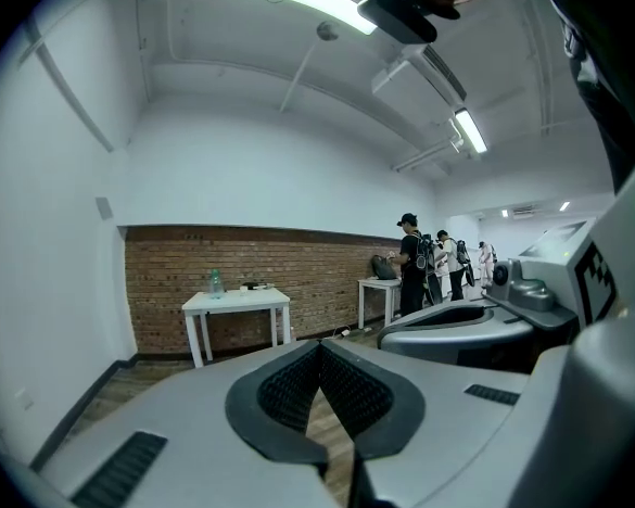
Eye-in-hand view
the surface at column 197, row 203–the surface at column 354, row 288 distance ... 7.3 feet
farther from lens, the surface at column 314, row 331 or the surface at column 216, row 148 ... the surface at column 314, row 331
nearest to cam (the surface at column 362, row 215|the surface at column 314, row 316) ... the surface at column 314, row 316
viewer distance to the surface at column 414, row 199 ... 10.1 feet
real distance the surface at column 414, row 199 to the surface at column 216, row 148 ... 11.5 feet
the surface at column 314, row 316 to the surface at column 314, row 331 straight line ... 0.7 feet
further back: the surface at column 354, row 288 or the surface at column 197, row 203 ... the surface at column 354, row 288
